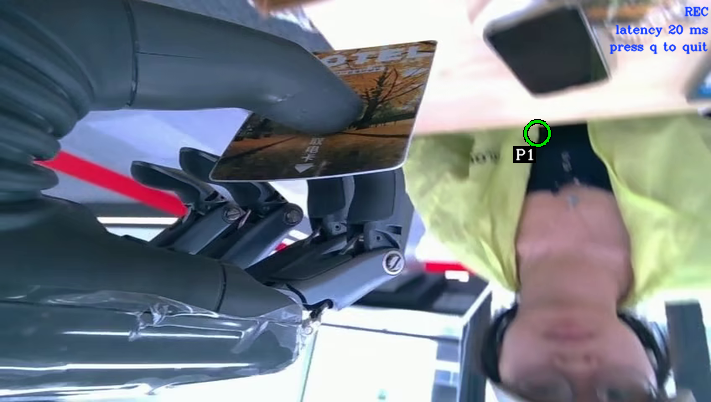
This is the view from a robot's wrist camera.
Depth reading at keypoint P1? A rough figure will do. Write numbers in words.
sixty-one centimetres
